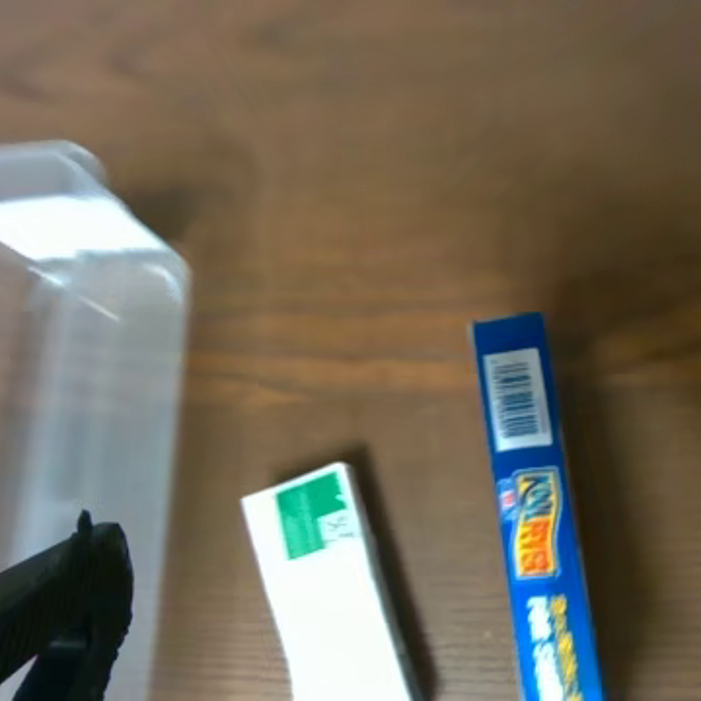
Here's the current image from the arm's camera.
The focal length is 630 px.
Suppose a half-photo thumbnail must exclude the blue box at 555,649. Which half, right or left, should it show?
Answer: Left.
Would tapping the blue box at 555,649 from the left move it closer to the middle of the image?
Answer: No.
